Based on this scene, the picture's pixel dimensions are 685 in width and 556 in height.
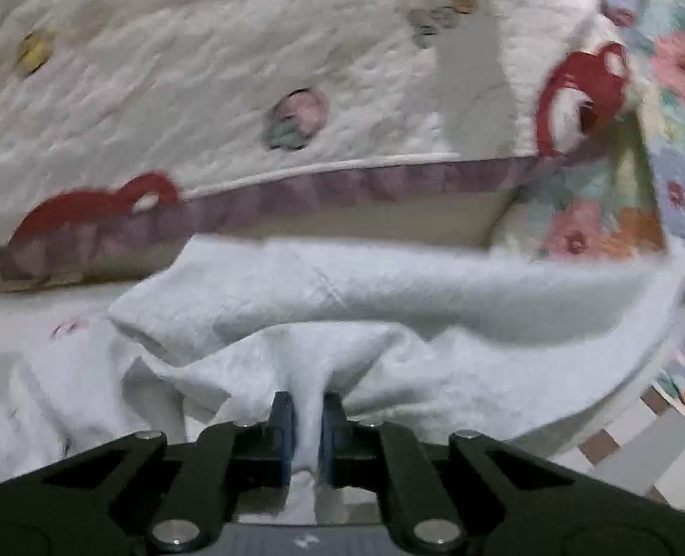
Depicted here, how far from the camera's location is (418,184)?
1.853 feet

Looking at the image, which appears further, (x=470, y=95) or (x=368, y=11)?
(x=470, y=95)

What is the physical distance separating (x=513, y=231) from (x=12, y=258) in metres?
0.685

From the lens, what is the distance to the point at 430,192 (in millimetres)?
583

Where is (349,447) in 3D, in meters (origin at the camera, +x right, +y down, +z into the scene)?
(0.002, 0.040, 0.100)

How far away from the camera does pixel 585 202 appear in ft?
2.246

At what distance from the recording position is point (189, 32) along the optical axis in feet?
1.209

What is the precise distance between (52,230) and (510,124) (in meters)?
0.584

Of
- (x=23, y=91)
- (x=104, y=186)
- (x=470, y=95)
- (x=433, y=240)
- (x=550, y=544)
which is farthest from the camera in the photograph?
(x=433, y=240)

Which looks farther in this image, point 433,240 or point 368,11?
point 433,240

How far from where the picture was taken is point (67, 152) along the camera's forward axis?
0.363 meters

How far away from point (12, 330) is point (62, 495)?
1.159 feet

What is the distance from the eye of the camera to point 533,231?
2.216ft

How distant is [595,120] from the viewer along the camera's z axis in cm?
60.9

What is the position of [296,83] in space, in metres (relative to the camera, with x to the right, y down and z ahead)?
(-0.046, -0.209, 0.445)

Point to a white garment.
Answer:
(418, 312)

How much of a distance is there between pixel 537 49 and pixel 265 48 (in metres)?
0.391

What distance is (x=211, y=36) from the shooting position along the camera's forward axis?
14.97 inches
